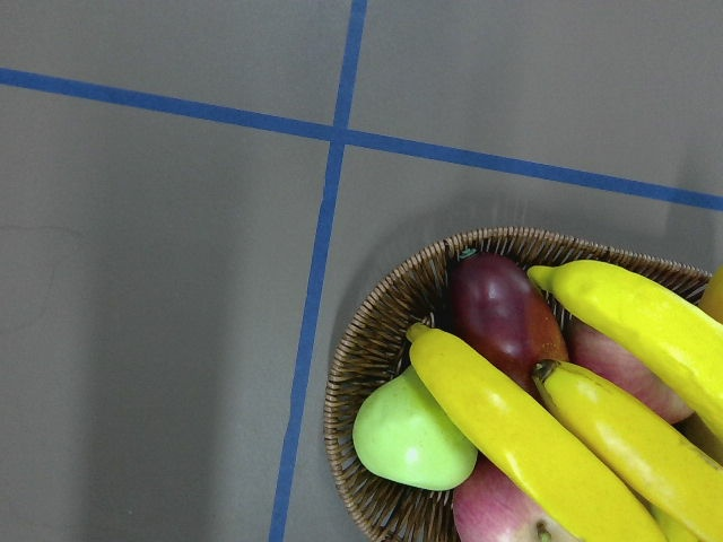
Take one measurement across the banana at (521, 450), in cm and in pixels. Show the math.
Real span ≈ 3.6 cm
Edges: (502, 471), (552, 417)
Apparent span = √((552 - 502)² + (471 - 417)²) = 74 px
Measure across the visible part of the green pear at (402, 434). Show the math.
Real span ≈ 6.8 cm
Edges: (371, 395), (445, 490)
Apparent span = √((445 - 371)² + (490 - 395)²) = 120 px
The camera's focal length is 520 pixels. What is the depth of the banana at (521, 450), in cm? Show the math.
Depth = focal length · real span / apparent span = 520 · 3.6 / 74 = 25.3 cm
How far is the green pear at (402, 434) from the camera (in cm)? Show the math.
Depth = focal length · real span / apparent span = 520 · 6.8 / 120 = 29.5 cm
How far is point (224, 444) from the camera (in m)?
0.353
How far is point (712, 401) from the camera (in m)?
0.238
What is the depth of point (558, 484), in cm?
23.9
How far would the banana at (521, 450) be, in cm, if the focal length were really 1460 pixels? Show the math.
Depth = focal length · real span / apparent span = 1460 · 3.6 / 74 = 71.0 cm
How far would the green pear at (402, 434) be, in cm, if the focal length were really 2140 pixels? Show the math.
Depth = focal length · real span / apparent span = 2140 · 6.8 / 120 = 121.3 cm
